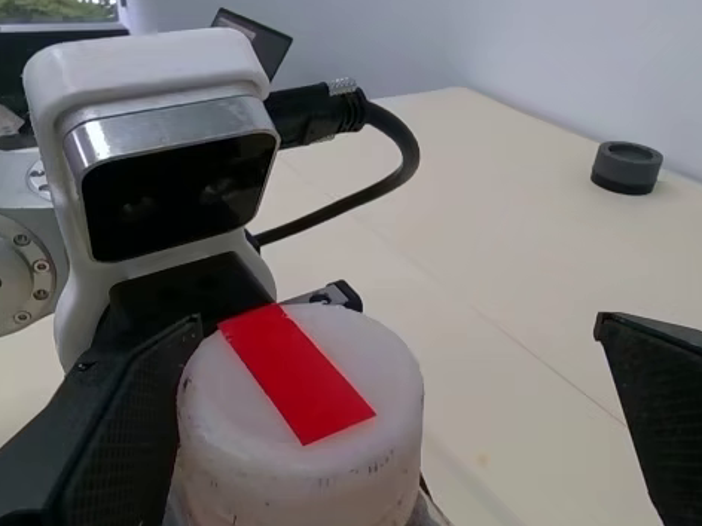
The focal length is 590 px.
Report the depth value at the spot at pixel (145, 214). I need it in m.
0.125 meters
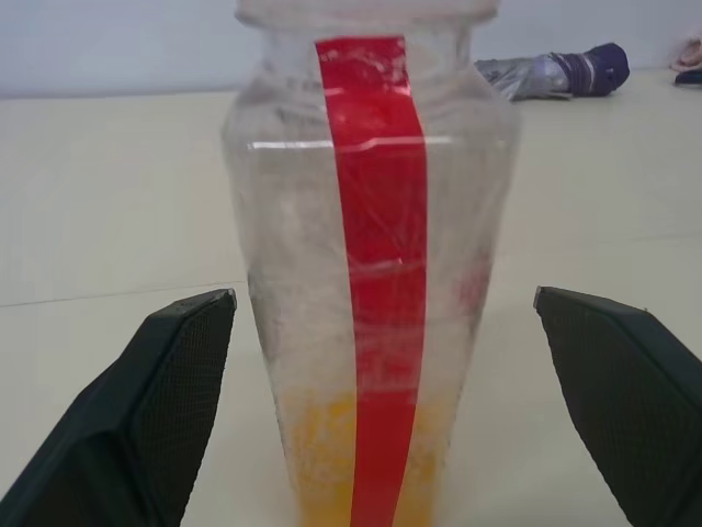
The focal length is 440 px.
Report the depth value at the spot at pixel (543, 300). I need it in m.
0.099 meters
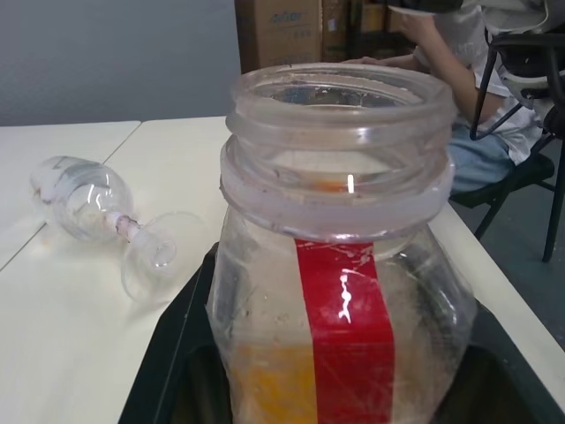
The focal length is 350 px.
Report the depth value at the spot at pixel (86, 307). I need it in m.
0.252 meters
